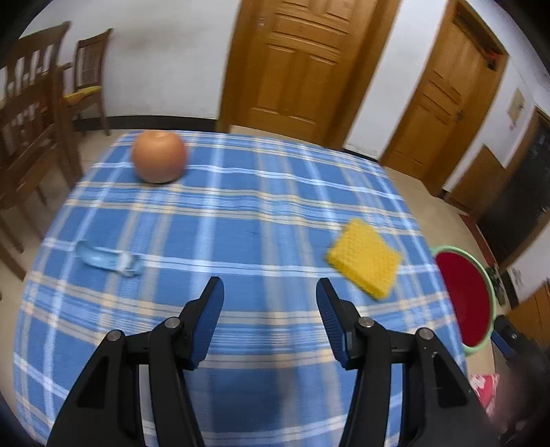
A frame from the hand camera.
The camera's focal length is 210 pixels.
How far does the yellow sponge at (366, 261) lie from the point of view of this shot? 0.210 metres.
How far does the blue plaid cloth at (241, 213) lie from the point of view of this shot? 0.234 metres.
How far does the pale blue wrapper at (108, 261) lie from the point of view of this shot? 0.151 metres.
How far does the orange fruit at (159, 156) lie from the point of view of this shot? 0.204 metres.
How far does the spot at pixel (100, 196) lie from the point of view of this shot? 0.201 metres.
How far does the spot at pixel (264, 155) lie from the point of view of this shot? 0.326 metres.
